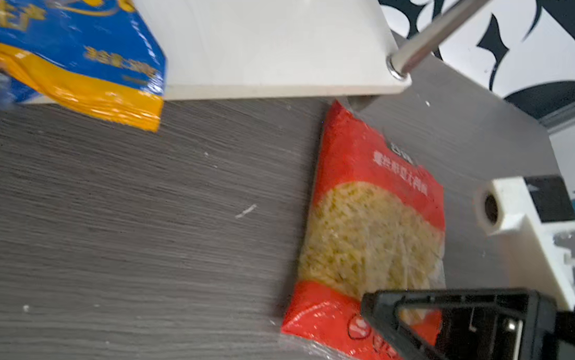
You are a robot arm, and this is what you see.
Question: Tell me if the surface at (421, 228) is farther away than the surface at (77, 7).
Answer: yes

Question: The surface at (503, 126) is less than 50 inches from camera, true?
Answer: yes

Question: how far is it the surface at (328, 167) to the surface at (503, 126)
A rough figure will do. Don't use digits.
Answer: nineteen inches

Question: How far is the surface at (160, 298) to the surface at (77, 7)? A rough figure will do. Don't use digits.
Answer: seven inches

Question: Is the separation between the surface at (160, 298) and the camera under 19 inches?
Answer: yes

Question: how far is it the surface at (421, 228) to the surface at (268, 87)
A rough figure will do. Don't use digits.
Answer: eight inches

